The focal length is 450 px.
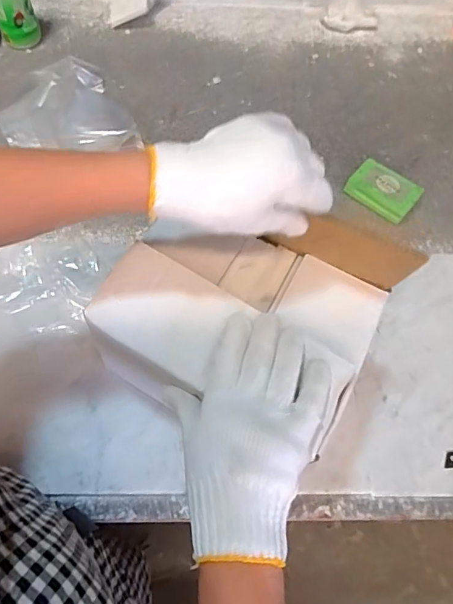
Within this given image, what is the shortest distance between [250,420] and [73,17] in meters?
0.819

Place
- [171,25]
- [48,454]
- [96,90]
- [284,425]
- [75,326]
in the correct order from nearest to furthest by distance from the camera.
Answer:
[284,425] → [48,454] → [75,326] → [96,90] → [171,25]

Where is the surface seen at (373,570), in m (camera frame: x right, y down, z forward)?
(0.361, 0.671, 1.226)

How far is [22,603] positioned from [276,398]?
7.74 inches

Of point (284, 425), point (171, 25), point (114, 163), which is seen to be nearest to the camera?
point (114, 163)

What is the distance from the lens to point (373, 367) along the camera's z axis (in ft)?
1.893

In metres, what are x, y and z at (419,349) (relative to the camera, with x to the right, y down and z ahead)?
(0.238, 0.057, 0.595)

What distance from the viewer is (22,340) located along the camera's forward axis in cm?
52.9

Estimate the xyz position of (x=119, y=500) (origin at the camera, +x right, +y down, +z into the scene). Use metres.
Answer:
(-0.118, 0.212, 0.491)

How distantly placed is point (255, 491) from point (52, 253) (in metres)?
0.413

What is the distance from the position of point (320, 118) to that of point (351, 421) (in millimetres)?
498

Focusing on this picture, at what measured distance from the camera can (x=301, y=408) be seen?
344 millimetres

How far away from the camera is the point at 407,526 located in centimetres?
126.8

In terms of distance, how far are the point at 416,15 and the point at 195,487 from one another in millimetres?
998

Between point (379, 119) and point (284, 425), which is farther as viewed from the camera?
point (379, 119)

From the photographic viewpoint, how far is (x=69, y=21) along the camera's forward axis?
77.4cm

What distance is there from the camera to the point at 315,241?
0.453m

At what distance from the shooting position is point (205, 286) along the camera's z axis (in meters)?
0.389

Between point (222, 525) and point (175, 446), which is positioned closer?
point (222, 525)

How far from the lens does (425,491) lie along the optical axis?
21.14 inches

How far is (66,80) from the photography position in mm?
693

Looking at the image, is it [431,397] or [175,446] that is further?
[431,397]

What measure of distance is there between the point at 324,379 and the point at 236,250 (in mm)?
143
